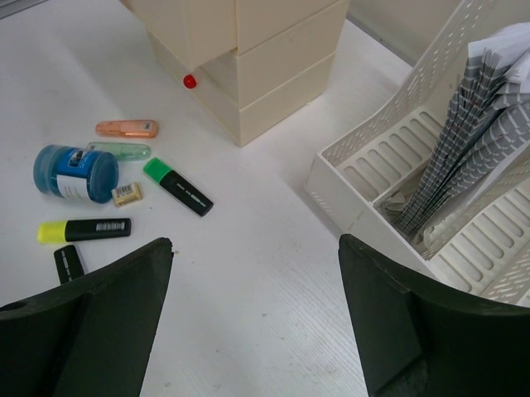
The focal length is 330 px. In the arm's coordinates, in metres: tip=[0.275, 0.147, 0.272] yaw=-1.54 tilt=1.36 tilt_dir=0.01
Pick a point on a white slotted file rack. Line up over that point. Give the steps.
White slotted file rack: pixel (385, 164)
Going straight down, the gripper lands at: (247, 320)
Gap right in the image ≈ 0.193 m
Gap up in the image ≈ 0.208 m
Image right, in the arm's axes = (cos(yaw), sin(yaw)) = (cos(-1.54), sin(-1.54)) = (0.031, -1.000)
Image up, in the arm's axes = (-sin(yaw), cos(yaw)) = (1.000, 0.031)
Move = gap right × image right + gap up × image up = 0.193 × (0.031, -1.000) + 0.208 × (1.000, 0.031) = (0.214, -0.187) m
Goal = tip + move = (0.275, 0.147) + (0.214, -0.187) = (0.489, -0.040) m
Distance to move = √(0.214² + (-0.187)²) = 0.284 m
Lined up before moving (within 0.02 m)? 0.284 ≥ 0.02, so no
